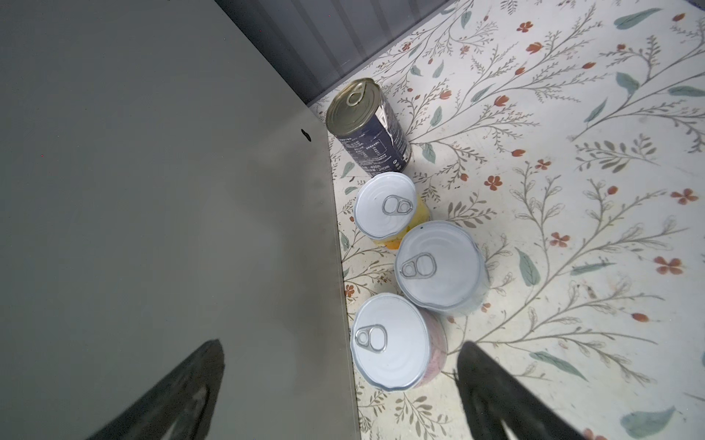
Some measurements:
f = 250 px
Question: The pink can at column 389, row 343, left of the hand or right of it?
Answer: right

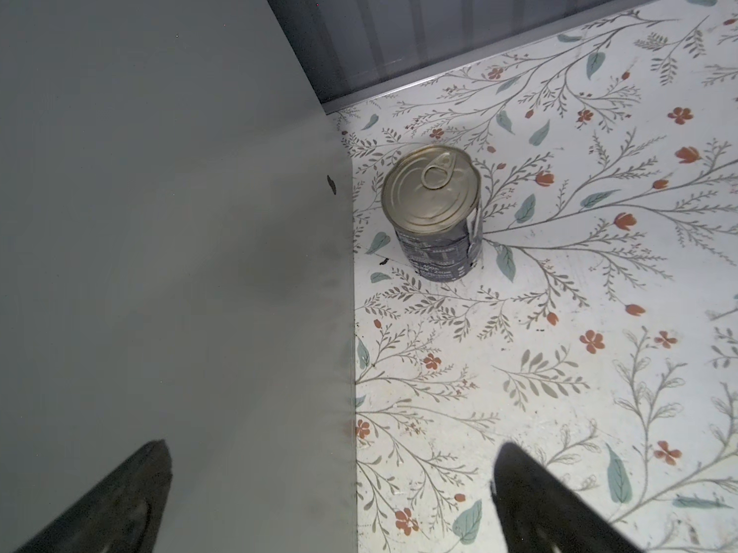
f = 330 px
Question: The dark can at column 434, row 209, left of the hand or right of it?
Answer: right

